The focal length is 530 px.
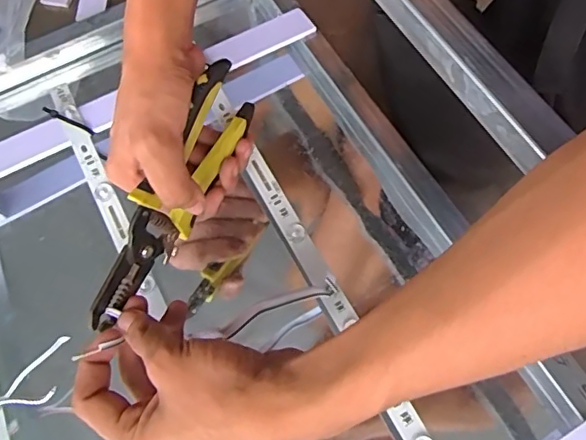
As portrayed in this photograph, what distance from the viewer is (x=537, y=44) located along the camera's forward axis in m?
0.402

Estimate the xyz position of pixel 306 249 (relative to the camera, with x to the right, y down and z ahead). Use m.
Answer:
(0.009, 0.020, 0.360)

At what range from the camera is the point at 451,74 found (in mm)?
257

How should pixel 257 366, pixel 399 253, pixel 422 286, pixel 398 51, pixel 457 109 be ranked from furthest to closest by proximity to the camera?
pixel 399 253 → pixel 398 51 → pixel 457 109 → pixel 257 366 → pixel 422 286

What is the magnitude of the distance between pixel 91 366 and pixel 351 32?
354 millimetres

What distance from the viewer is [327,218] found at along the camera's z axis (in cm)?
58.2

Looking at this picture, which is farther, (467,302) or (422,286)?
(422,286)

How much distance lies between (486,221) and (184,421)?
0.164 metres

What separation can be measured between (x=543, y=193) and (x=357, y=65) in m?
0.311

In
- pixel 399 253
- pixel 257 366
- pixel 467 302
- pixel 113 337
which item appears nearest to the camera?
pixel 467 302

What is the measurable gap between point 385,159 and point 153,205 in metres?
0.178

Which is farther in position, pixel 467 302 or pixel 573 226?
pixel 467 302

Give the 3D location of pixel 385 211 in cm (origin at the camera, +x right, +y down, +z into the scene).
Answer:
(6.9, -0.6, 38.9)

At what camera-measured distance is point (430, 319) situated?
19.4 centimetres

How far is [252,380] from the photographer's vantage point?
245 millimetres

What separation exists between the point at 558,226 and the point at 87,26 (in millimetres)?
427

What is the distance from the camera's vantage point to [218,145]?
1.170ft

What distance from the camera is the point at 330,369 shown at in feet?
0.737

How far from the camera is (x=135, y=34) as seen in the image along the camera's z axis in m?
0.301

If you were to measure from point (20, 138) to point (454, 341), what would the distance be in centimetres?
36.0

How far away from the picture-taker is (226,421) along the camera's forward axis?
0.241 meters

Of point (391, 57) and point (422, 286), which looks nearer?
point (422, 286)

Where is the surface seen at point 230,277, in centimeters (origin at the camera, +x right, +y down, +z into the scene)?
(-5.1, 4.7, 43.3)
